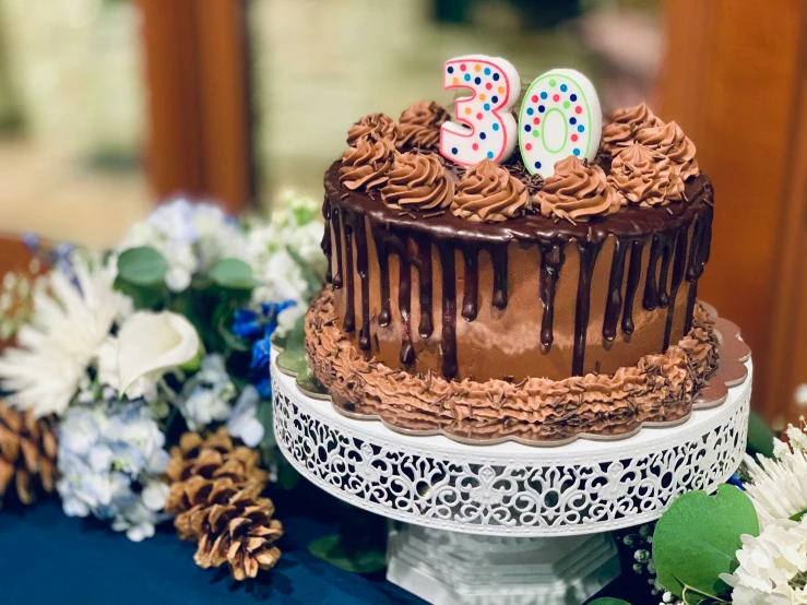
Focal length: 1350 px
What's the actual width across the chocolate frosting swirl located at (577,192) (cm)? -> It's about 4.2cm across.
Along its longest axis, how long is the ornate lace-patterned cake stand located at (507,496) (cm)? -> Looks like 23.5cm.
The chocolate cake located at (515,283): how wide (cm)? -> 19.9cm
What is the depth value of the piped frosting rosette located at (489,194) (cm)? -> That's 71.9cm.
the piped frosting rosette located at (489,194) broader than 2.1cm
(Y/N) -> Y
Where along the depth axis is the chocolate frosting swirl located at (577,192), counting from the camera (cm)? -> The depth is 71.9cm.
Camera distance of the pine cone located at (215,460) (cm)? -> Close to 86.4cm.
